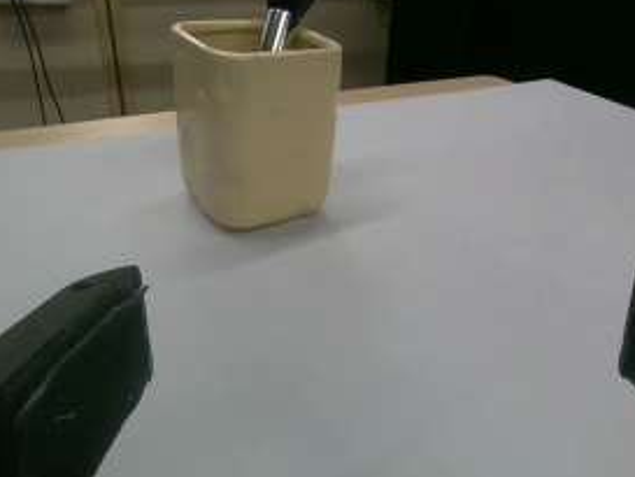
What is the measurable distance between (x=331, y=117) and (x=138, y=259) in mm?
139

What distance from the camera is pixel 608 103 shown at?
63.0 centimetres

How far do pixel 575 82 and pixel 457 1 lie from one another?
1.469ft

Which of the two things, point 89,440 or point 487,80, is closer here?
point 89,440

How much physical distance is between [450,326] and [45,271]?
217 millimetres

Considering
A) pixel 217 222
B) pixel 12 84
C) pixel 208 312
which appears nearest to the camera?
pixel 208 312

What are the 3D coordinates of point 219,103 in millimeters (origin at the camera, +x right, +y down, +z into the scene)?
(-51, -71, 268)

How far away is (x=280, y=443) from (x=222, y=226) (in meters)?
0.162

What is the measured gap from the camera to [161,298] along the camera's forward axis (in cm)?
26.2

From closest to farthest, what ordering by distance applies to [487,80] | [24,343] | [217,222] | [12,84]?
[24,343]
[217,222]
[487,80]
[12,84]

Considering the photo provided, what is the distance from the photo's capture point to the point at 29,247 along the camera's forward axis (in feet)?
0.955

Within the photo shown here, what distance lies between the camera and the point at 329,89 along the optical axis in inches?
11.57

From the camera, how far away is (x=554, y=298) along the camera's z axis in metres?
0.285

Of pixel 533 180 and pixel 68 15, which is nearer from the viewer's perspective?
pixel 533 180

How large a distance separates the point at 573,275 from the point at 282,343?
0.620ft

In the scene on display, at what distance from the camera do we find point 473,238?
334 millimetres

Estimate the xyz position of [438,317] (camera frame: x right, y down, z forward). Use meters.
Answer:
(0.064, 0.042, 0.264)

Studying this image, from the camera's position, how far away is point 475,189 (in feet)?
1.302

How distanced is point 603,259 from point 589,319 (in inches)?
2.83

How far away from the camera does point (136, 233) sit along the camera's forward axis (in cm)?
31.1

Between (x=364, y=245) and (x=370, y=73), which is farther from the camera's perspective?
(x=370, y=73)

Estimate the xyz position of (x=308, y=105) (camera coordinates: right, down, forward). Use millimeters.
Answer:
(-5, -75, 290)

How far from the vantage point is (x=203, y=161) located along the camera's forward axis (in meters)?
0.300
